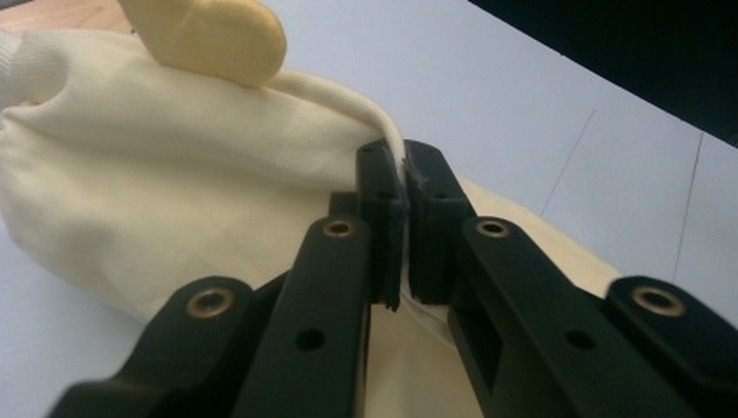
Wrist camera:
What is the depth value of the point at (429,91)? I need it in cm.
29.7 cm
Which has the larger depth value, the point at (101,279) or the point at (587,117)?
The point at (587,117)
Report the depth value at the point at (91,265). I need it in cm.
13.7 cm
